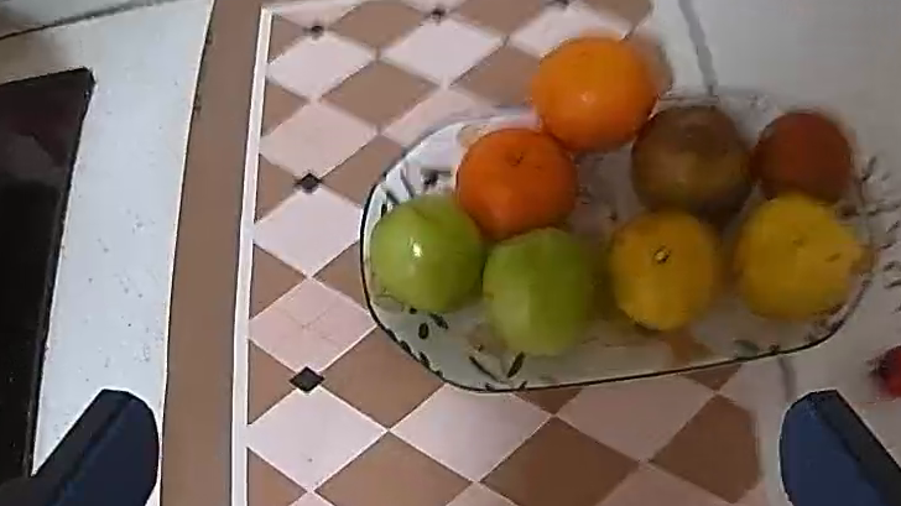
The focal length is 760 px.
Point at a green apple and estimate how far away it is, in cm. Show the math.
Pixel: (430, 251)
Edges: (369, 253), (484, 253)
Apparent size = 484 - 369 = 115 px
True size ~ 5.5 cm
Distance from the camera = focal length * true size / apparent size = 760 * 5.5 / 115 = 36.3 cm
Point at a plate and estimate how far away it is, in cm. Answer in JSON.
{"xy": [457, 347], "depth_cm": 37.4}
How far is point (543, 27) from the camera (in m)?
0.488
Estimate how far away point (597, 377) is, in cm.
34.6
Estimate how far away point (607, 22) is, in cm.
48.6
